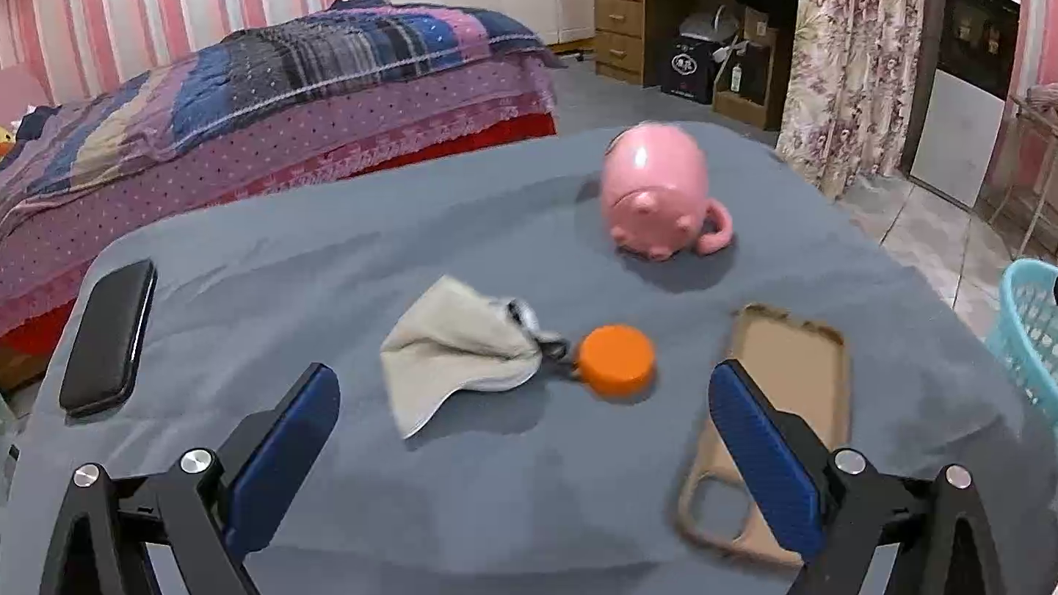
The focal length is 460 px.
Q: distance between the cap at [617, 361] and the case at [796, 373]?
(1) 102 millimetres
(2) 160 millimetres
1
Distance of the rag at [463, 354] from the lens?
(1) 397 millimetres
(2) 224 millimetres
2
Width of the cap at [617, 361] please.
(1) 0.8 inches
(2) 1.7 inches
2
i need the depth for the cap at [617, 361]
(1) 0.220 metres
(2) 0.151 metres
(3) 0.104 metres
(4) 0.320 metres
1
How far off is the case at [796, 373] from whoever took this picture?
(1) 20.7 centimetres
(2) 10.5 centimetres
1
